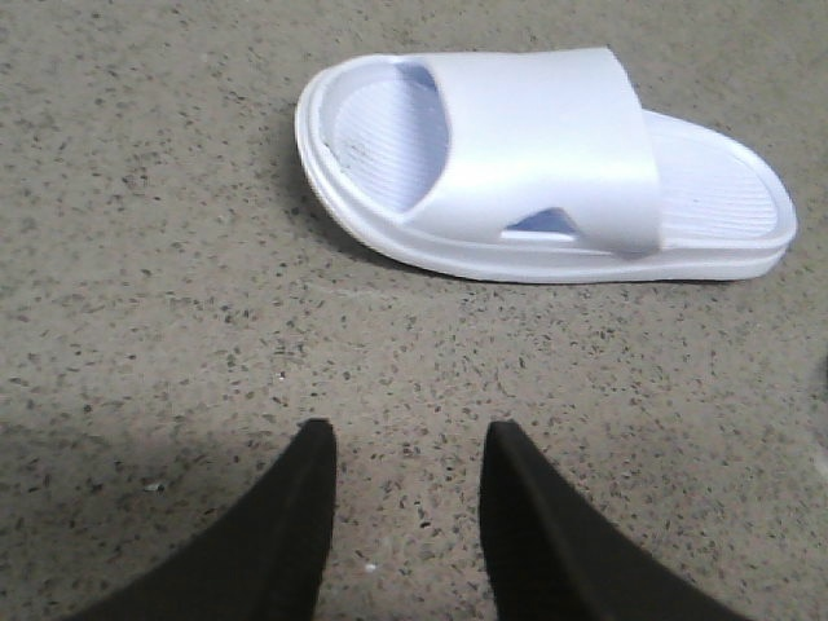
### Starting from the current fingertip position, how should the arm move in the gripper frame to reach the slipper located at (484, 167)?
Right by 0.03m, up by 0.03m, forward by 0.12m

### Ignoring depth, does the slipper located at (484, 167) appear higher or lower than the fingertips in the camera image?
Higher

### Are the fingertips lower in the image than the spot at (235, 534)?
No

